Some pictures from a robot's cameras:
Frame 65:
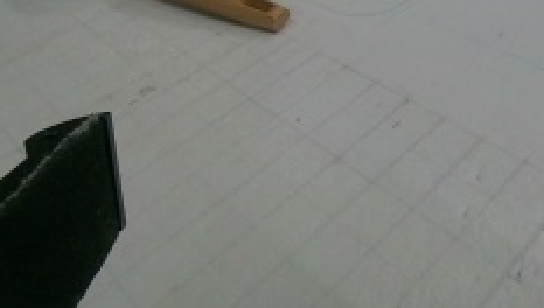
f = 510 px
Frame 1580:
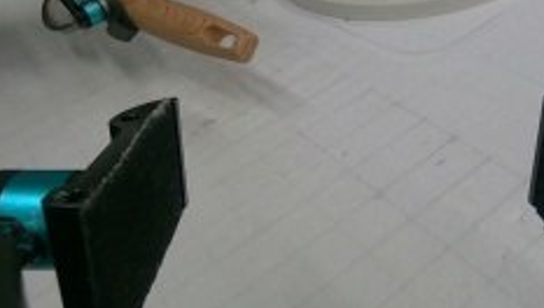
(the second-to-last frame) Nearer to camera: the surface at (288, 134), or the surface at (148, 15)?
The surface at (288, 134).
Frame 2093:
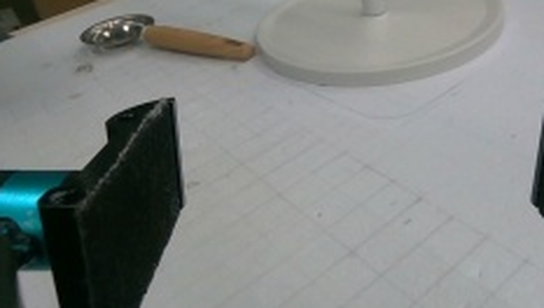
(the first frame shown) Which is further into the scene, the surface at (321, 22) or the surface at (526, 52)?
The surface at (321, 22).
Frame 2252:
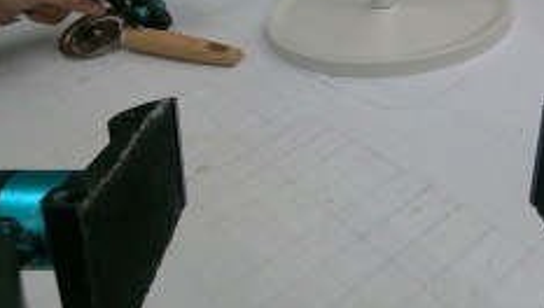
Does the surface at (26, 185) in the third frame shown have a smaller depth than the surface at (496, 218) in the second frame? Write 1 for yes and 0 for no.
1
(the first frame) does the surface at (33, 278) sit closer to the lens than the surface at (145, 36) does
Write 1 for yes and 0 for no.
1
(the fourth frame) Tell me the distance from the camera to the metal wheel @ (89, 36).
47.4 centimetres.
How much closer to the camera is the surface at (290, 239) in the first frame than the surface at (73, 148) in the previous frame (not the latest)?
17.6 centimetres.
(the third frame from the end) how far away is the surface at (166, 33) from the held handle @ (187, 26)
1.8 centimetres.
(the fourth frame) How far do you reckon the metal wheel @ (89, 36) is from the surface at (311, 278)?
34.9 centimetres.
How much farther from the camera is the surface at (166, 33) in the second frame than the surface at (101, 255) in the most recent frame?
20.9 centimetres.
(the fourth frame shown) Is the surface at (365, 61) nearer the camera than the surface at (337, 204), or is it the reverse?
The surface at (337, 204).
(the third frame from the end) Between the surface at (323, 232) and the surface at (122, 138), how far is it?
13.5 centimetres.
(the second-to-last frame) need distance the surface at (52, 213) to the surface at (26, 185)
1.2 centimetres.
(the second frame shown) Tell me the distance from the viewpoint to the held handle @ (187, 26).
26.9 centimetres.
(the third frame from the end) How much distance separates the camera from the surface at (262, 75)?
30.5 centimetres.
